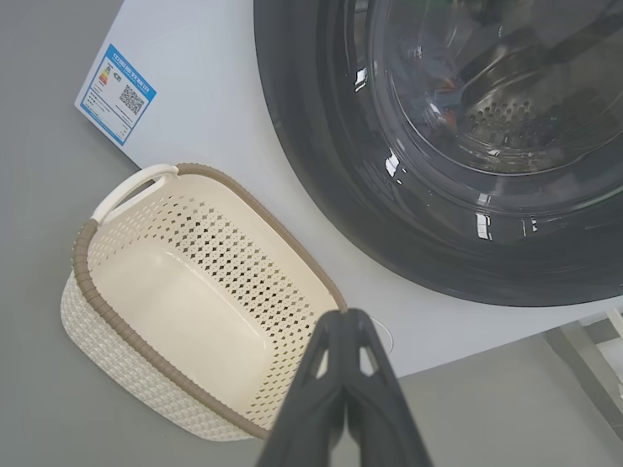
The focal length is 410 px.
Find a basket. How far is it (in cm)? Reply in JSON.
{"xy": [197, 299], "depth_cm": 53.1}
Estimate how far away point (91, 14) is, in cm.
58.6
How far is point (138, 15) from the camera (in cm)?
40.5
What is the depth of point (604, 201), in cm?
37.4
